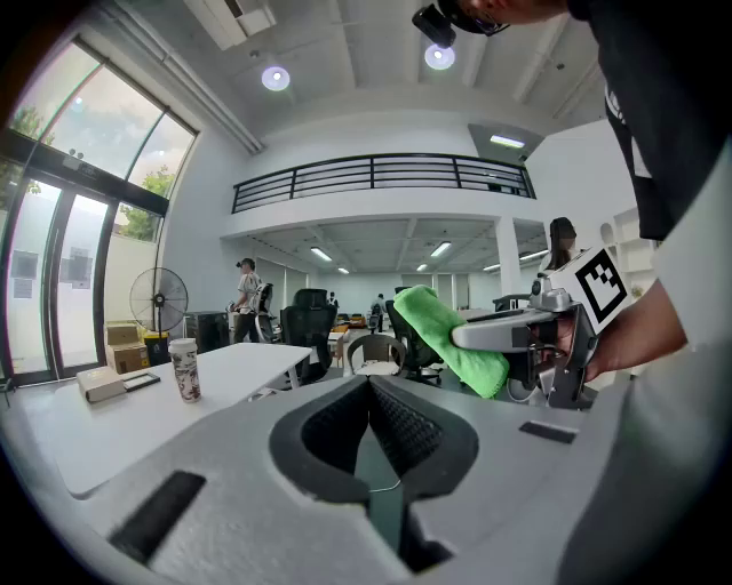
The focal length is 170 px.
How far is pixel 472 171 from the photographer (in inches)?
99.16

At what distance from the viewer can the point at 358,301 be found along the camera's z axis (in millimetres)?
6406

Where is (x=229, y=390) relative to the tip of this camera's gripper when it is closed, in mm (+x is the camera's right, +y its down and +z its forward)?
(-480, 291, 343)

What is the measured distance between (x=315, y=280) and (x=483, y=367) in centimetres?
686.4

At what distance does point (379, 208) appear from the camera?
251.8cm

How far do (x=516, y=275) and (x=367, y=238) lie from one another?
10.557 ft

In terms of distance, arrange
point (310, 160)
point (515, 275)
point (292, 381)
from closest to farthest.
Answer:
1. point (292, 381)
2. point (515, 275)
3. point (310, 160)

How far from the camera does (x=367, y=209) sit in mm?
2542

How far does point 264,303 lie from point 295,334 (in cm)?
130.8

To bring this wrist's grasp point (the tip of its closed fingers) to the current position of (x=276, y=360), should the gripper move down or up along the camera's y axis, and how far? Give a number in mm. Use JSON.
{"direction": "down", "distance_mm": 306}

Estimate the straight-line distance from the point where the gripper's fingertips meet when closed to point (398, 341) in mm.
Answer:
1732

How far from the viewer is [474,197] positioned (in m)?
2.331

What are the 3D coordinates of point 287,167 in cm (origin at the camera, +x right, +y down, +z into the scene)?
(-167.4, -264.7, 303.5)

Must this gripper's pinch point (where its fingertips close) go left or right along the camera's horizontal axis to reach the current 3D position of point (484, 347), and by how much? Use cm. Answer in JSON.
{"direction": "right", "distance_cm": 10.9}

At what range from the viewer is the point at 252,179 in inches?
119.80

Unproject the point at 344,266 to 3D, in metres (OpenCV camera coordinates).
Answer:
(-0.753, -0.856, 6.047)

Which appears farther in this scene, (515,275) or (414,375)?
(515,275)

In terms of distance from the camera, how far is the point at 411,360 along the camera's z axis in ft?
5.207

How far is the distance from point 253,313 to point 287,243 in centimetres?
289.8

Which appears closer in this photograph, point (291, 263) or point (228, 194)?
point (228, 194)

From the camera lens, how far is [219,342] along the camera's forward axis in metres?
2.267

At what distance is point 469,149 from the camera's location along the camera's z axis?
258.9 centimetres

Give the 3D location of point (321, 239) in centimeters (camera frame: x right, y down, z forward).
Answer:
(-100.5, -117.7, 378.0)

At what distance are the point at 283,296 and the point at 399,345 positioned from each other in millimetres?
5047

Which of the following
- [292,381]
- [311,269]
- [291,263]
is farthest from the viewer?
[311,269]

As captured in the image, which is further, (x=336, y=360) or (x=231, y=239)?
(x=231, y=239)

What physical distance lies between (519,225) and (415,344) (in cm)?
344.3
